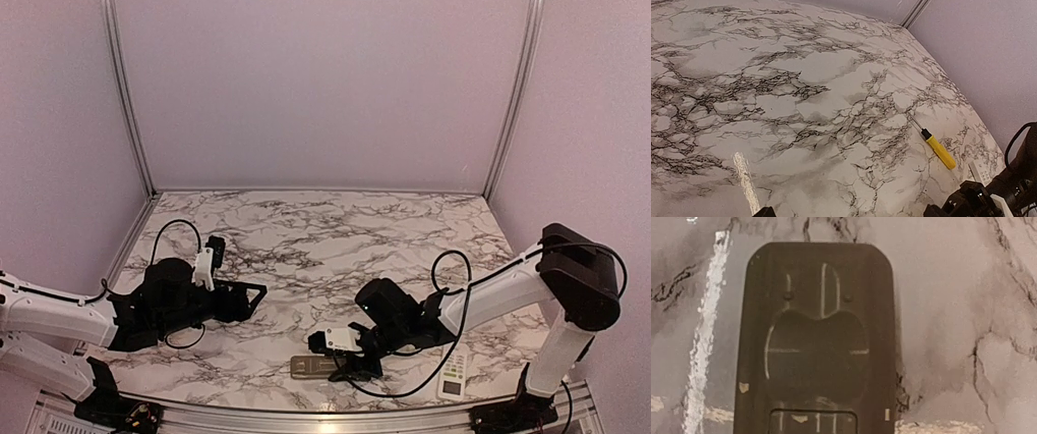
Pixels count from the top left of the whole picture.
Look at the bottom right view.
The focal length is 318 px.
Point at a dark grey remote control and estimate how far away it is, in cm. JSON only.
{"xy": [812, 370], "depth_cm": 8.6}
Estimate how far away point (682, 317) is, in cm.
11.7
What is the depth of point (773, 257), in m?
0.10
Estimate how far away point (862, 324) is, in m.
0.09
